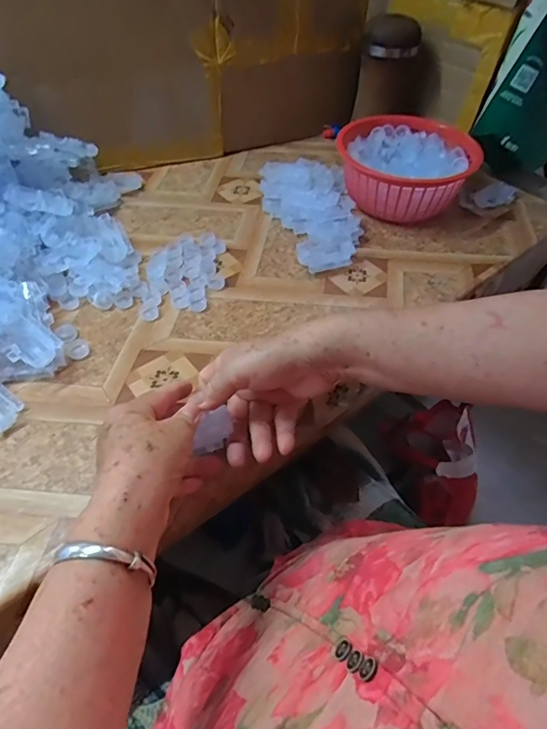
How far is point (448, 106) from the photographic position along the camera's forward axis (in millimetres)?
842

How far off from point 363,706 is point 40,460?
311mm

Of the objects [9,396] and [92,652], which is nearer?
[92,652]

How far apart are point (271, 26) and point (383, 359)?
64.2 cm

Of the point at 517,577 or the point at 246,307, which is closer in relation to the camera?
the point at 517,577

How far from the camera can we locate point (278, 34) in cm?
73.6

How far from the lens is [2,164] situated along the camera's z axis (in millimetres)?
560

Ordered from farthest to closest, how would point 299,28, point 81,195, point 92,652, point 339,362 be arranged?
point 299,28
point 81,195
point 339,362
point 92,652

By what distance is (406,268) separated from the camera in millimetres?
608

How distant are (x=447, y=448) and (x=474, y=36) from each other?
806 mm

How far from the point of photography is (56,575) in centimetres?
23.9

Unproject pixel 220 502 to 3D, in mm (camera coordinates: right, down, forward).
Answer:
(-47, 122, 426)

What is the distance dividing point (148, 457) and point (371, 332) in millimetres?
174

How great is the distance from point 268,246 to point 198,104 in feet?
0.93

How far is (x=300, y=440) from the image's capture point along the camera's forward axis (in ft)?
1.56

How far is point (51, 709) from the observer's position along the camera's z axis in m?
0.20

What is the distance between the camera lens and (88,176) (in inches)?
27.48

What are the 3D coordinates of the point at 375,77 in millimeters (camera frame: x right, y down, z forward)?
(168, -471, 787)

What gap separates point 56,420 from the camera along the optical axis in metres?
0.43

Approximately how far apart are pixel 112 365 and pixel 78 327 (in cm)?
7.3

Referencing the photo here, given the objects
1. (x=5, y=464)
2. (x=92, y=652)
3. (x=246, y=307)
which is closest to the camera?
(x=92, y=652)

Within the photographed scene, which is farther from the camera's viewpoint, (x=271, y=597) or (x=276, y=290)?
(x=276, y=290)

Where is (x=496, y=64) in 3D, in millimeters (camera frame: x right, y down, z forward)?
(359, -482, 772)
